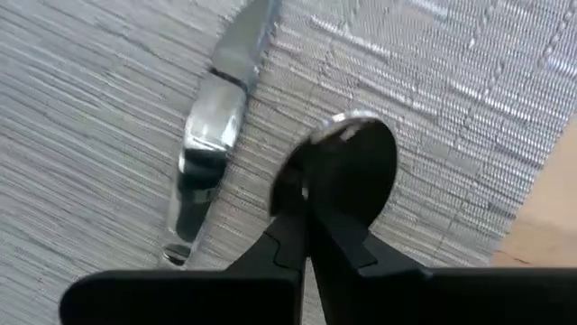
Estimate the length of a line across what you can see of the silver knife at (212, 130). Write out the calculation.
True size ≈ 2.1 cm
Opposite edges: (187, 121), (236, 139)
Apparent size = √((236 - 187)² + (139 - 121)²) = 52 px
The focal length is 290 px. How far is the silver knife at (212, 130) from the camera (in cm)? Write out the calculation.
Distance from the camera = focal length · true size / apparent size = 290 · 2.1 / 52 = 11.7 cm
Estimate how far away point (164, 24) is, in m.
0.111
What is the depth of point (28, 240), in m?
0.130
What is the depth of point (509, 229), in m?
0.109
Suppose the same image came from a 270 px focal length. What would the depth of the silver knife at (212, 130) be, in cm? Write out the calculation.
Distance from the camera = focal length · true size / apparent size = 270 · 2.1 / 52 = 10.9 cm
